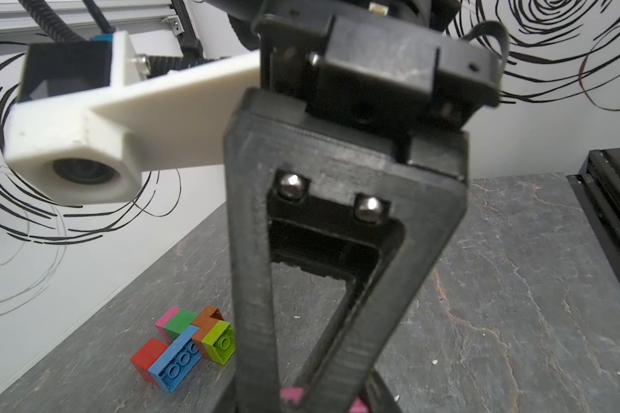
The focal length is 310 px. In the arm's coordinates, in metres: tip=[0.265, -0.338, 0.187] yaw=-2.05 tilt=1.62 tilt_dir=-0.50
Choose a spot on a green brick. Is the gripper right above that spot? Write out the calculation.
Green brick: at (219, 342)
Spot straight below the gripper: (306, 390)
Gap right in the image ≈ -0.146 m
Gap up in the image ≈ 0.203 m
Image right, in the arm's axes = (cos(yaw), sin(yaw)) = (cos(-2.05), sin(-2.05)) = (-0.461, -0.887)
Image up, in the arm's axes = (-sin(yaw), cos(yaw)) = (0.887, -0.461)
Move = gap right × image right + gap up × image up = -0.146 × (-0.461, -0.887) + 0.203 × (0.887, -0.461) = (0.247, 0.036) m
Goal = tip + move = (0.265, -0.338) + (0.247, 0.036) = (0.512, -0.302) m
Distance to move = √(0.247² + 0.036²) = 0.250 m
Lined up (within 0.02 m)? 0.250 ≥ 0.02, so no
